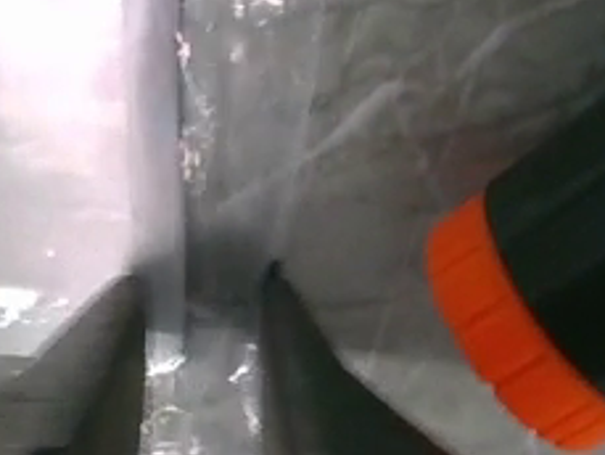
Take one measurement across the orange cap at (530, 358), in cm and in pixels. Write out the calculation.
Real size: about 3.0 cm
Opposite edges: (436, 226), (594, 448)
Size in the image = sqrt((594 - 436)^2 + (448 - 226)^2) = 272 px
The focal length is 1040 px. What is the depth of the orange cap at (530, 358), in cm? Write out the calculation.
Depth = focal length * real size / size in the image = 1040 * 3.0 / 272 = 11.5 cm
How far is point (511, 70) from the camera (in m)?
0.129
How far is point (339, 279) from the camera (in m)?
0.147
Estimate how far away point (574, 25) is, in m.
0.125
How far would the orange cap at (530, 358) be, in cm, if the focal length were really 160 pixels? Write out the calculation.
Depth = focal length * real size / size in the image = 160 * 3.0 / 272 = 1.8 cm
